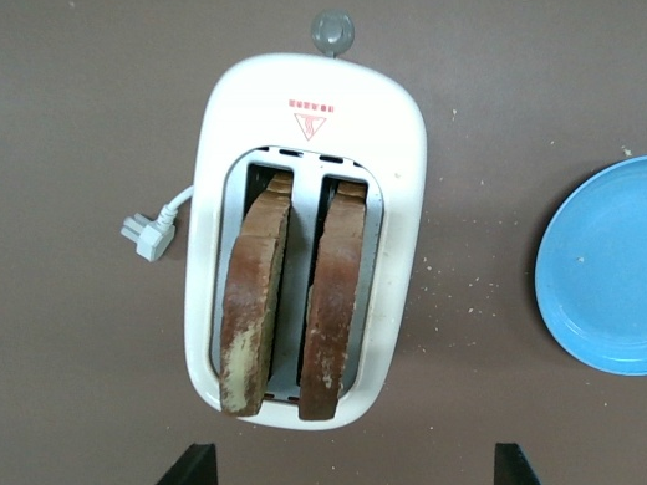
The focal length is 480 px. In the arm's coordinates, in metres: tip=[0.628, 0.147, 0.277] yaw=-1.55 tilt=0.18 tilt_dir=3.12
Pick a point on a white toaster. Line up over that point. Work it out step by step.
White toaster: pixel (302, 235)
Where the gripper would land: (370, 325)
Error right in the picture ≈ -0.037 m
Error up in the picture ≈ 0.053 m
Picture right, in the arm's axes = (cos(yaw), sin(yaw)) = (cos(-1.55), sin(-1.55)) = (0.021, -1.000)
Picture up, in the arm's axes = (-sin(yaw), cos(yaw)) = (1.000, 0.021)
Move = error right × picture right + error up × picture up = -0.037 × (0.021, -1.000) + 0.053 × (1.000, 0.021) = (0.052, 0.038) m
Target = tip + move = (0.628, 0.147) + (0.052, 0.038) = (0.680, 0.185) m
Distance to move = √(0.052² + 0.038²) = 0.064 m
Lined up before the move (within 0.02 m)? 0.064 ≥ 0.02, so no
